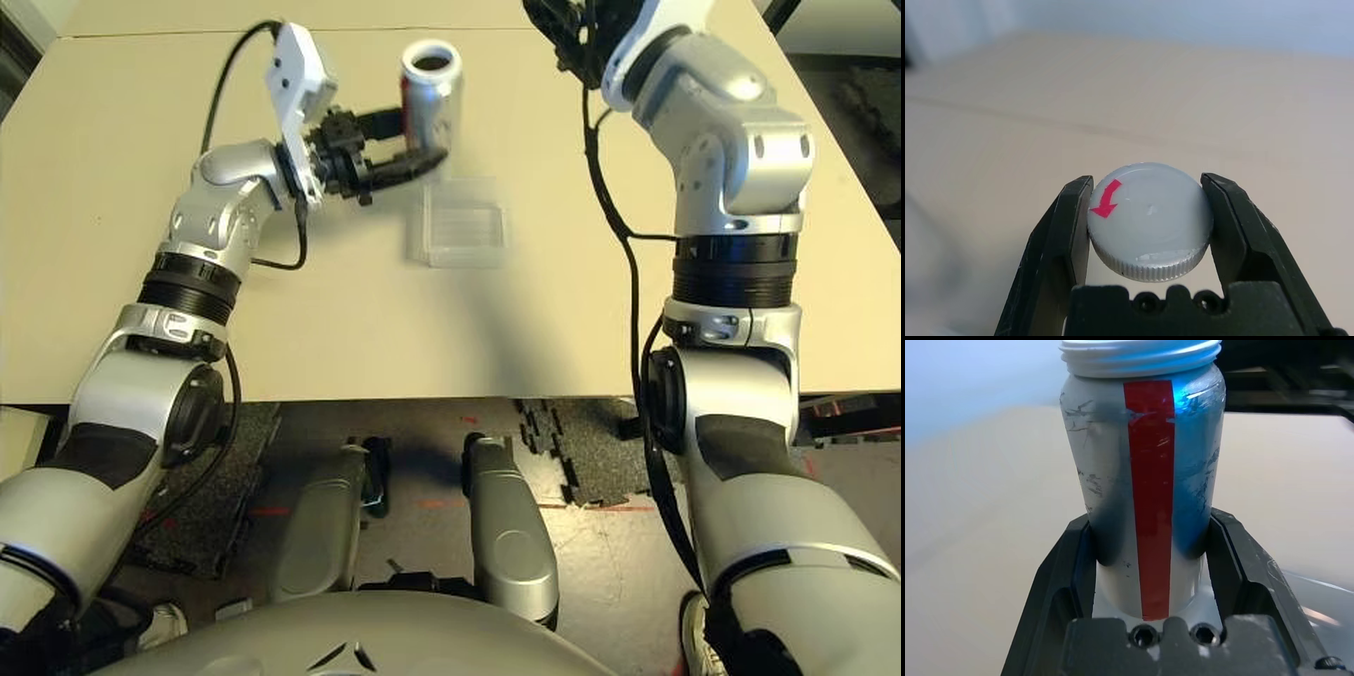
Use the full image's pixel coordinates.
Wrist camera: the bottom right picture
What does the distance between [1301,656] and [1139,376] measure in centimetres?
7.2

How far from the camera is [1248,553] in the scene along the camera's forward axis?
8.4 cm

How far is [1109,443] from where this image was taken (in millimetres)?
73

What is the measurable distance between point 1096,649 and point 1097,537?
1.90 inches

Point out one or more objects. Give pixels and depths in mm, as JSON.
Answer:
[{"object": "bottle", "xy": [1144, 487], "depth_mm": 79}]

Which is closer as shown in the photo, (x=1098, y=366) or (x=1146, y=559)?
(x=1098, y=366)

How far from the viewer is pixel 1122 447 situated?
0.07 metres

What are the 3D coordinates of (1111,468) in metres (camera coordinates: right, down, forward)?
(-0.005, -0.011, 0.077)

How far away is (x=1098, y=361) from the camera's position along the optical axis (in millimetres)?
64

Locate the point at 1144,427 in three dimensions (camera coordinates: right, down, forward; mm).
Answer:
(4, -21, 69)

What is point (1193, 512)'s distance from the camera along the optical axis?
3.53 inches

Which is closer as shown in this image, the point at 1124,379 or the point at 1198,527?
the point at 1124,379

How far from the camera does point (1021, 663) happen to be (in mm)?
59

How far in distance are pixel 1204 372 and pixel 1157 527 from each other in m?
0.05

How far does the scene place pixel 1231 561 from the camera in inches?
3.31

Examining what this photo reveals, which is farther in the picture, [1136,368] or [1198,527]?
[1198,527]

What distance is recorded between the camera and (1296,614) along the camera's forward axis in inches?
2.59

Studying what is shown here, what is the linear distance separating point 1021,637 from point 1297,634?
6.4 cm
